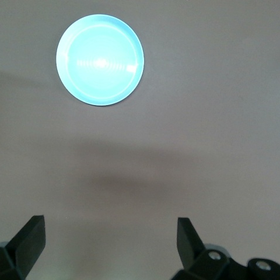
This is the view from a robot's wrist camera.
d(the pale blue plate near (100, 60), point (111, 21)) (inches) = 3.2
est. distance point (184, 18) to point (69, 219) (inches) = 20.9
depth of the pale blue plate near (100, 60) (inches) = 19.1
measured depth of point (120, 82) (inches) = 19.5
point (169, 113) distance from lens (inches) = 20.3
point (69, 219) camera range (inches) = 21.6
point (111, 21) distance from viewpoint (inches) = 18.4
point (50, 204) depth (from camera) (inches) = 21.2
